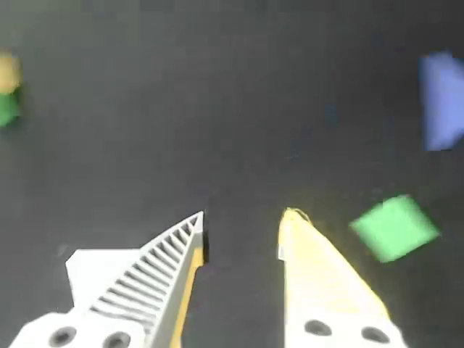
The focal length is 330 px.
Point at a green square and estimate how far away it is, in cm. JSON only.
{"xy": [393, 227], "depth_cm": 23.7}
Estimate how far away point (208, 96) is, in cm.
26.3
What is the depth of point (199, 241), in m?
0.111
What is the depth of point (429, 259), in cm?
23.4
